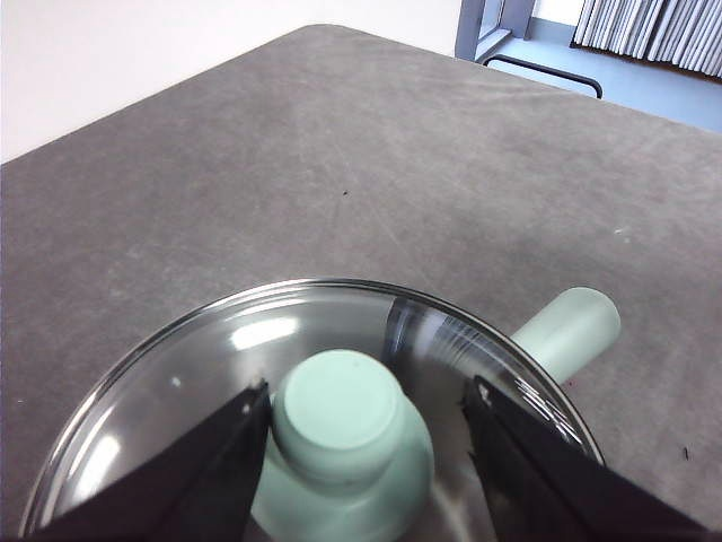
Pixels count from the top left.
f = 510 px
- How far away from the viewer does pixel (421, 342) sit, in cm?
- Pixel (421, 342) sits about 19.1 centimeters away.
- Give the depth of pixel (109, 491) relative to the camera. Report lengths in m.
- Close to 0.077 meters.
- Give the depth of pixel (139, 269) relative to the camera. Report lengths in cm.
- 40.1 centimeters.
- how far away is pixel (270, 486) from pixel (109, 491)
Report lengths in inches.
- I'd say 2.0 inches.
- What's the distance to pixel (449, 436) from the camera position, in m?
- Its depth is about 0.175 meters.
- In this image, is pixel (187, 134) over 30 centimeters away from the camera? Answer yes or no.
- yes
